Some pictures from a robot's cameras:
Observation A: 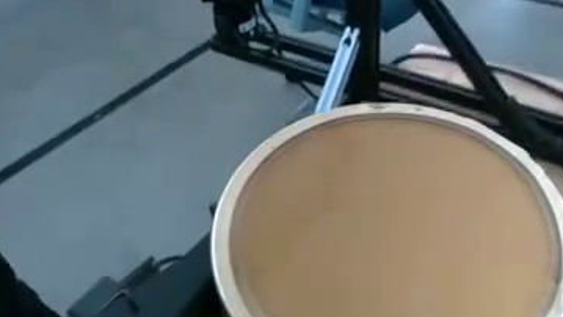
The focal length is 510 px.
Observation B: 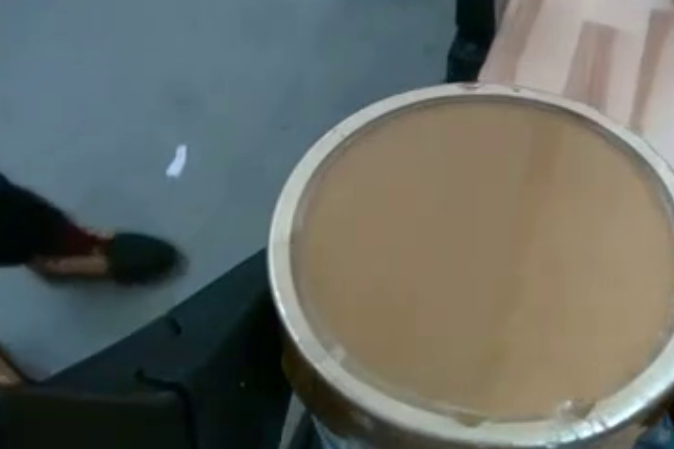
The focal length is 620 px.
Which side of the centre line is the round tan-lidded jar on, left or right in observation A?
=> Right
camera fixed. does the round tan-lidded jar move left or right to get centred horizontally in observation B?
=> Left
